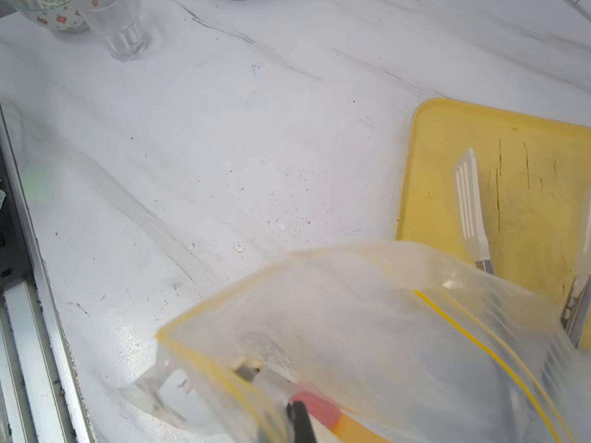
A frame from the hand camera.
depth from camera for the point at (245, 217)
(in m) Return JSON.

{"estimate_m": 0.336}

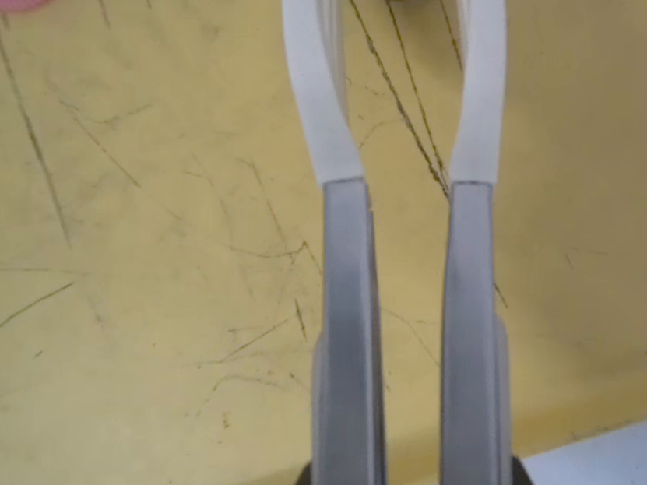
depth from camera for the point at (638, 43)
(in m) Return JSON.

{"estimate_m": 0.135}

